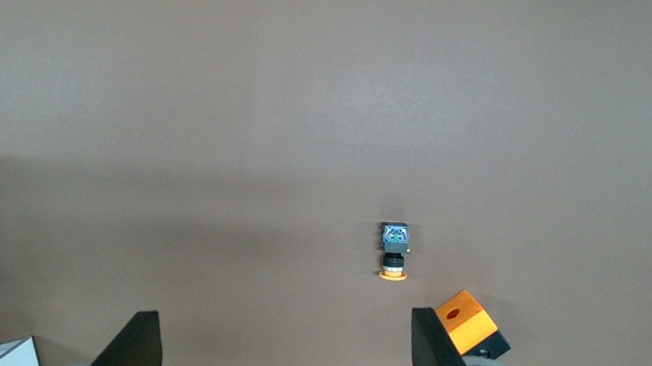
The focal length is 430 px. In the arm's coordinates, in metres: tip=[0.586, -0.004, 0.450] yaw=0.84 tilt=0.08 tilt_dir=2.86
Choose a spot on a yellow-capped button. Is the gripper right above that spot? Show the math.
Yellow-capped button: pixel (396, 250)
Spot straight below the gripper: (315, 189)
Gap right in the picture ~ 0.110 m
Gap up in the picture ~ -0.084 m
Picture right, in the arm's axes = (cos(yaw), sin(yaw)) = (cos(0.84), sin(0.84)) = (0.667, 0.745)
Picture up, in the arm's axes = (-sin(yaw), cos(yaw)) = (-0.745, 0.667)
Move = gap right * picture right + gap up * picture up = 0.110 * (0.667, 0.745) + (-0.084) * (-0.745, 0.667) = (0.136, 0.026) m
Target = tip + move = (0.586, -0.004) + (0.136, 0.026) = (0.722, 0.022) m
Distance to move = sqrt(0.136**2 + 0.026**2) = 0.138 m
Lined up (within 0.02 m)? 0.138 >= 0.02, so no
